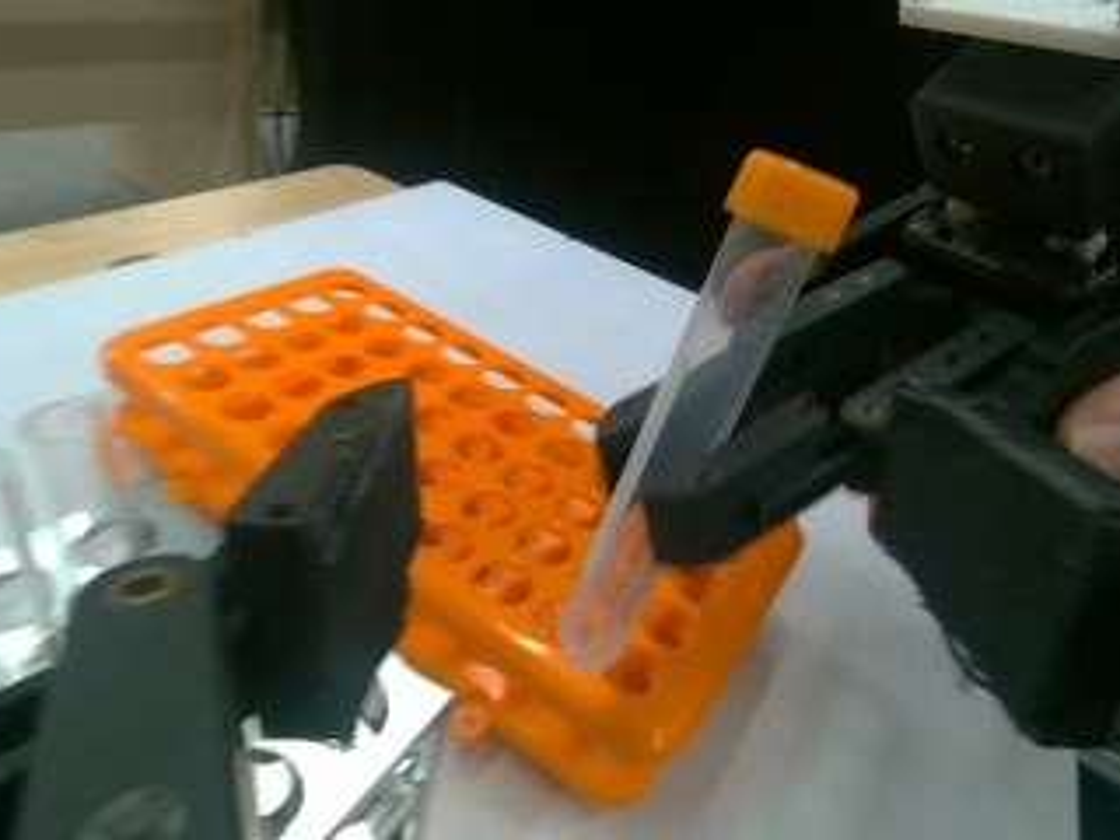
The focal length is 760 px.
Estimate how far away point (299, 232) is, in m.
0.489
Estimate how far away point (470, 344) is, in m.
0.328
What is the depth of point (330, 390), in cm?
28.1
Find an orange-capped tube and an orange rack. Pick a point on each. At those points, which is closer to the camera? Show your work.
Orange-capped tube: at (792, 204), depth ≈ 12.4 cm
Orange rack: at (225, 372), depth ≈ 27.7 cm
Depths: 12.4 < 27.7
Closer: orange-capped tube
